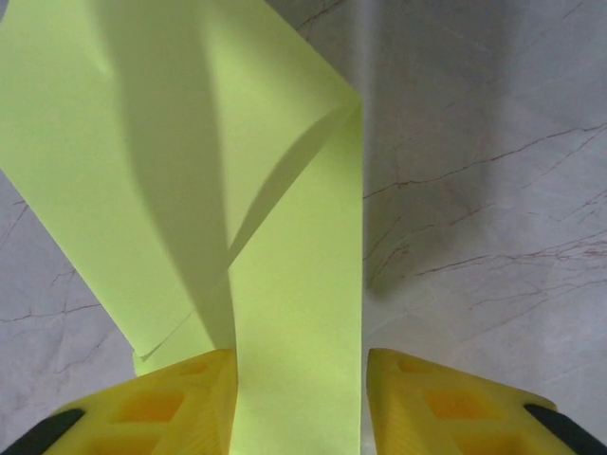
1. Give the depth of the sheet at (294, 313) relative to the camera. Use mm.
98 mm
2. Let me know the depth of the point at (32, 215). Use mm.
126 mm
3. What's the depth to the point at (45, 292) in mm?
126 mm
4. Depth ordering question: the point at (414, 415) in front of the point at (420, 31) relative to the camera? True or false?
true
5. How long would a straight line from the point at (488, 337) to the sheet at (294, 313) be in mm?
50 mm
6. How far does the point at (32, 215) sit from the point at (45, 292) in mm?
27 mm
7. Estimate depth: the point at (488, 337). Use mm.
93 mm
